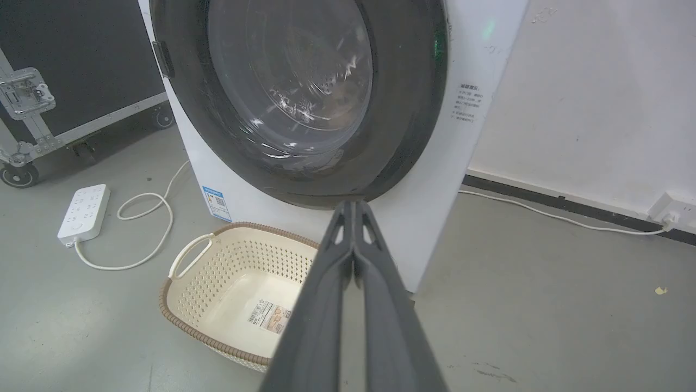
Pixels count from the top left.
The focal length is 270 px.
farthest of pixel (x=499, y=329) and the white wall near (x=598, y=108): The white wall near (x=598, y=108).
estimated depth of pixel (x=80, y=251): 27.3 in.
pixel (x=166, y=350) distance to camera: 20.7 in.
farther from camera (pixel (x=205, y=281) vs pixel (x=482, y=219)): Pixel (x=482, y=219).
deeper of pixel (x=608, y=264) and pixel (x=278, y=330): Pixel (x=608, y=264).
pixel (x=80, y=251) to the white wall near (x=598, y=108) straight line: 58.3 in.
